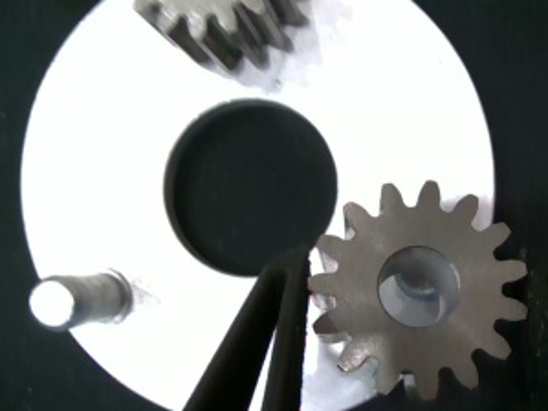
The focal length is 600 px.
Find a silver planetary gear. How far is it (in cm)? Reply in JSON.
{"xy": [217, 2], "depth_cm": 13.9}
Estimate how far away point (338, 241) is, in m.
0.12
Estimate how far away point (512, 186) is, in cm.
17.1
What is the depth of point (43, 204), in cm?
17.2
